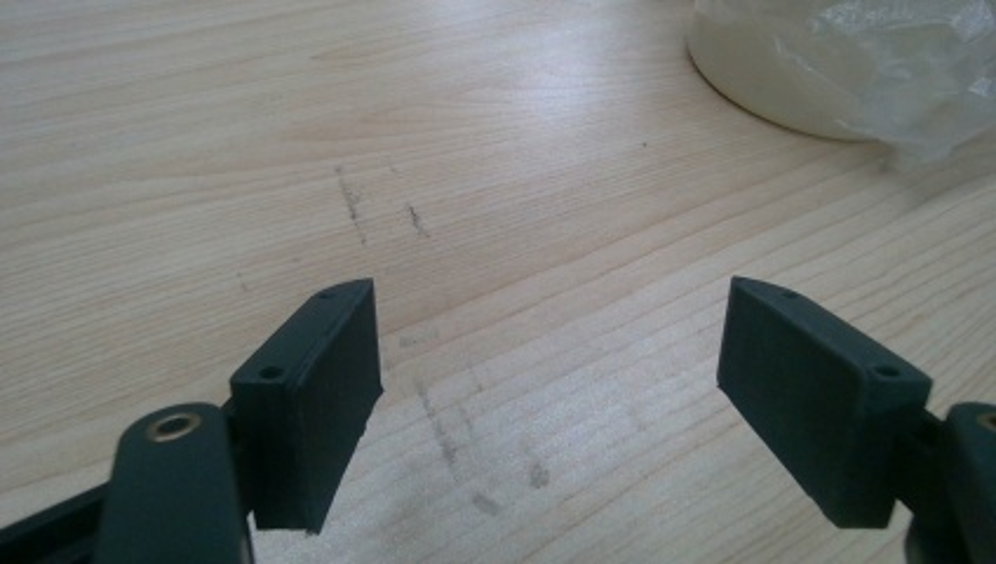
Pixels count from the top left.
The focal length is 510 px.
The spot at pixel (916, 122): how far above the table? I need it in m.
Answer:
0.024 m.
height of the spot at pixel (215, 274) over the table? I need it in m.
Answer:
0.000 m.
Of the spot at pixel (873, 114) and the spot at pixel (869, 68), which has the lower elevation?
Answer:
The spot at pixel (873, 114).
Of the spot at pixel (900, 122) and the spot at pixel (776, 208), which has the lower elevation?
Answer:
The spot at pixel (776, 208).
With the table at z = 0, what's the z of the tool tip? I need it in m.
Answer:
0.051 m.
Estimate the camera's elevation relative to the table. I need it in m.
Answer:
0.148 m.
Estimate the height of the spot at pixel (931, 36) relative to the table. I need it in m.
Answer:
0.059 m.
